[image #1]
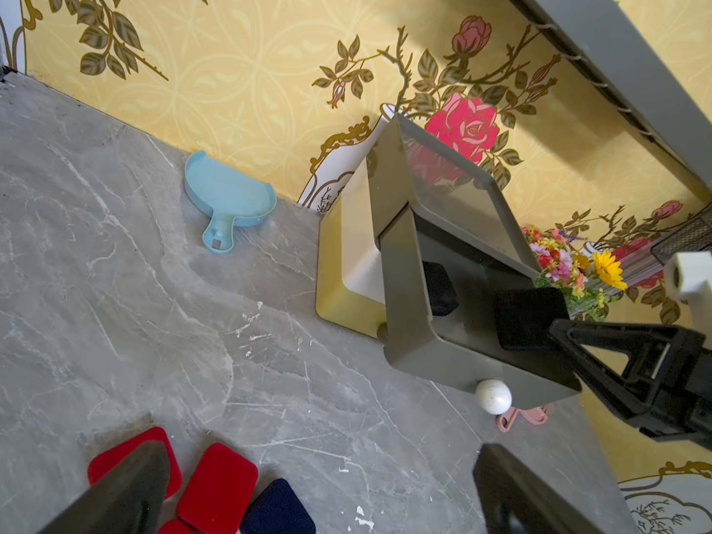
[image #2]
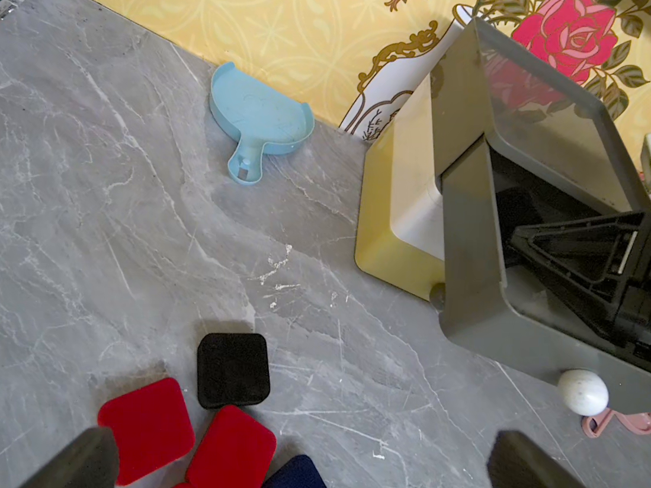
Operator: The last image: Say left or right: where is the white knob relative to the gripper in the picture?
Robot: Right.
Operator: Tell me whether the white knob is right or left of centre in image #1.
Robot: Right.
